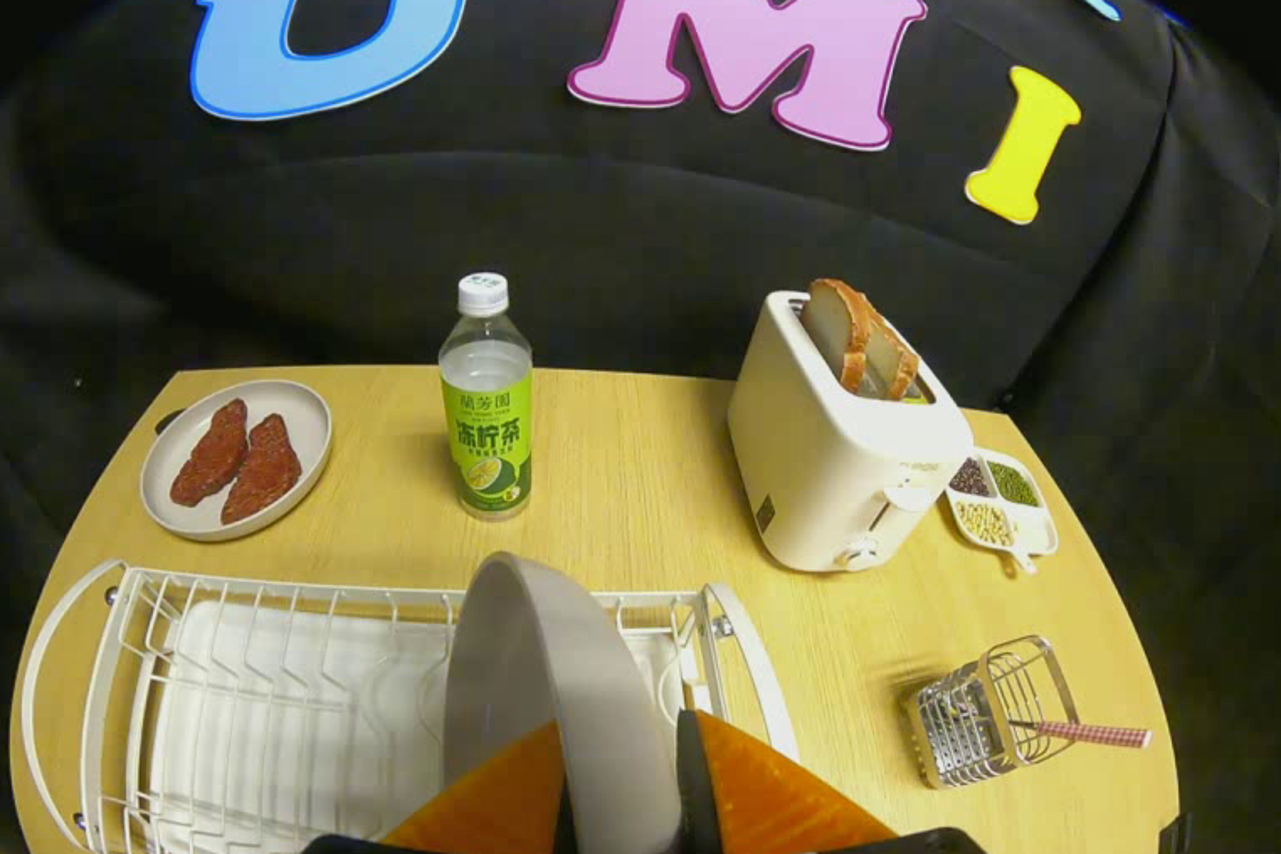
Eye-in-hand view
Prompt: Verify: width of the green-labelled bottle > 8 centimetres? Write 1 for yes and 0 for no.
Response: 0

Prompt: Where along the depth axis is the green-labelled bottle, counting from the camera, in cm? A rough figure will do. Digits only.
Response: 33

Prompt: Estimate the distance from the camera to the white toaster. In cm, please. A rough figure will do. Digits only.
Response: 34

